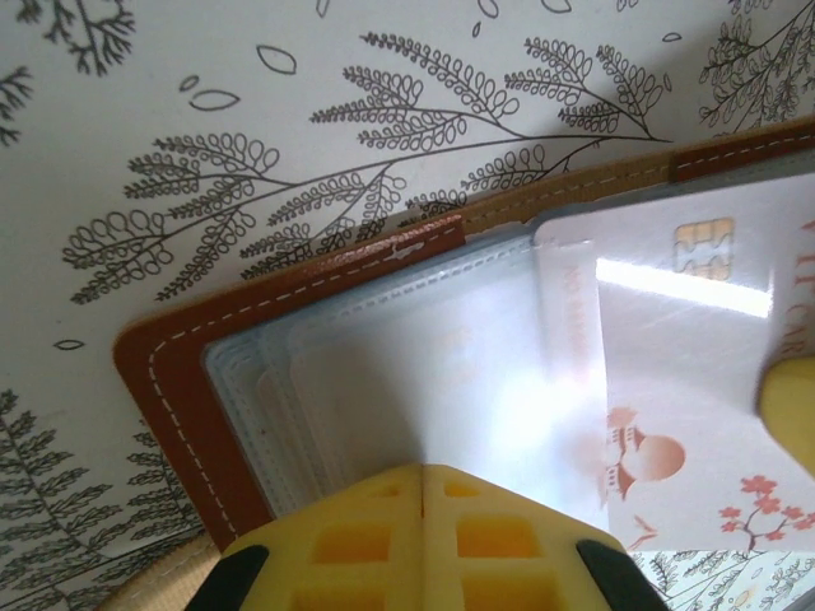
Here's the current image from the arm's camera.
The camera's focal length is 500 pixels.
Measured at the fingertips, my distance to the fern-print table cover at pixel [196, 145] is 2.7 inches.
